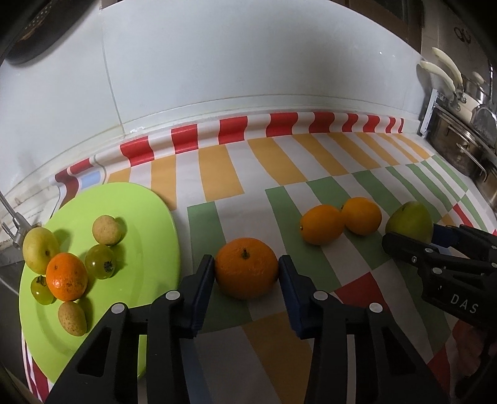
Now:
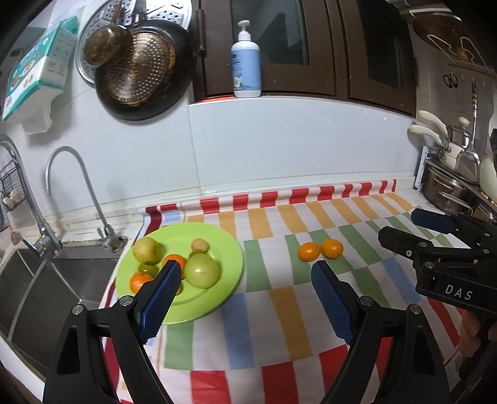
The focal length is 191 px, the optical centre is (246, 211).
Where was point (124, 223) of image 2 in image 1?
[42, 203]
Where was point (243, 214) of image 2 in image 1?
[191, 158]
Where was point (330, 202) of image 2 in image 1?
[328, 136]
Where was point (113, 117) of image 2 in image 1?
out of view
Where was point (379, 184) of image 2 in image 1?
[386, 120]
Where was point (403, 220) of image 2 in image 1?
[424, 170]
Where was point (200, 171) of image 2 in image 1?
[119, 99]
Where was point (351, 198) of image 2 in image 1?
[355, 133]
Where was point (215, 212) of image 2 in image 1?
[147, 160]
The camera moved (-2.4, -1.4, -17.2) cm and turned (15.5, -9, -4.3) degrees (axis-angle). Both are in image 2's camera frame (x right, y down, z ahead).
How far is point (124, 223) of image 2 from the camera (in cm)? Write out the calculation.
Match in image 1: (42, 203)
Lens distortion: too large to triangulate
Depth by eye ≈ 42.6 cm
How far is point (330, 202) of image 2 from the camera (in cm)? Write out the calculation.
Match in image 1: (328, 136)
Lens distortion: too large to triangulate
Depth by eye ≈ 44.8 cm
